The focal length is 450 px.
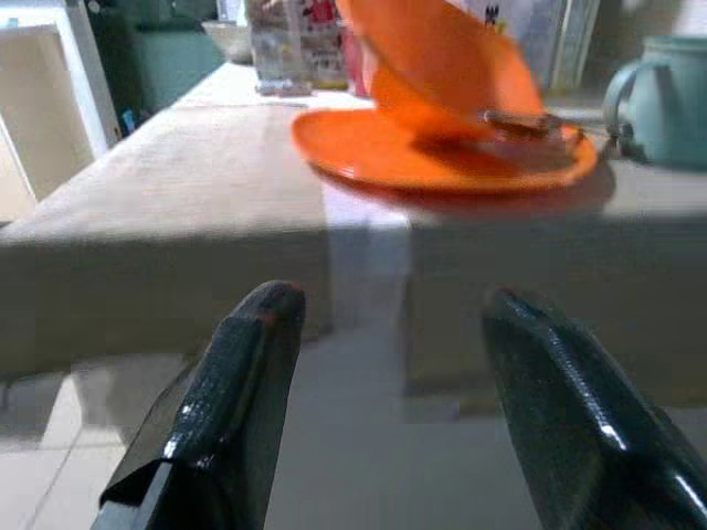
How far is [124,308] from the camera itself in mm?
249

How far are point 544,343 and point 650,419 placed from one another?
19 mm

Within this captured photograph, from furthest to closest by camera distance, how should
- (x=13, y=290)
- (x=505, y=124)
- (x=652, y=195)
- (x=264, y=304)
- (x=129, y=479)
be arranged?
(x=505, y=124), (x=652, y=195), (x=13, y=290), (x=264, y=304), (x=129, y=479)

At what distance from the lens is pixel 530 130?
34.2 cm

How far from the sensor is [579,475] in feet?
0.21

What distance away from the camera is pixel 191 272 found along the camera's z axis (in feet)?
0.80

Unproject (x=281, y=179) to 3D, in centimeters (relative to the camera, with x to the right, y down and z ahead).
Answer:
(-5.3, -5.8, 30.9)

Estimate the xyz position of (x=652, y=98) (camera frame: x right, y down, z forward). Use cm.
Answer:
(21.3, -12.0, 32.3)

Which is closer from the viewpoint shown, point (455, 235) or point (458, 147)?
point (455, 235)

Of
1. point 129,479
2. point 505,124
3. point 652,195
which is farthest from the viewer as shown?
point 505,124

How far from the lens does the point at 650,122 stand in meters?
0.33

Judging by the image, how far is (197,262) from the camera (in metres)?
0.24

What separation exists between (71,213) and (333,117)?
0.23 meters

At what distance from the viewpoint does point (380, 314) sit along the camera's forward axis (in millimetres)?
280

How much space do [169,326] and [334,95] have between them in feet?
1.35

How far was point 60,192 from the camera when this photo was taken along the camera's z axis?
292mm

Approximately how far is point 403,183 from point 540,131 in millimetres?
154

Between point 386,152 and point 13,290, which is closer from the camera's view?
point 13,290

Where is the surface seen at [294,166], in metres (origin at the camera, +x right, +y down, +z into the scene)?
(-0.047, -0.072, 0.331)

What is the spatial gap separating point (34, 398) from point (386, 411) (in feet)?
0.77

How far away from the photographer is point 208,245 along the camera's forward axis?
0.781ft

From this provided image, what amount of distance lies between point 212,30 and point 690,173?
2.560 ft

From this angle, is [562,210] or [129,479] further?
[562,210]
